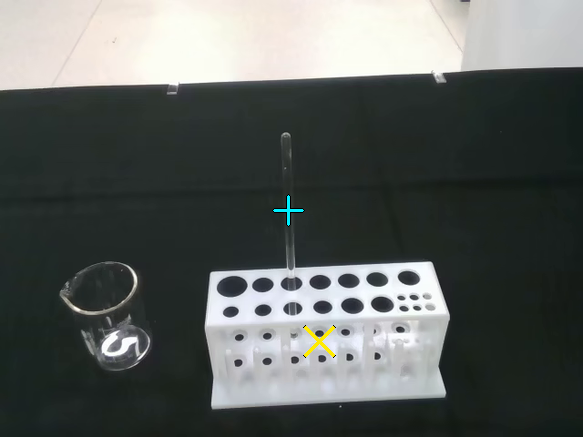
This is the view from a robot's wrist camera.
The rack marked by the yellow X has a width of 13.2 cm.
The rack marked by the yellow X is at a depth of 56.1 cm.
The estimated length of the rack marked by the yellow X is 22.6 cm.
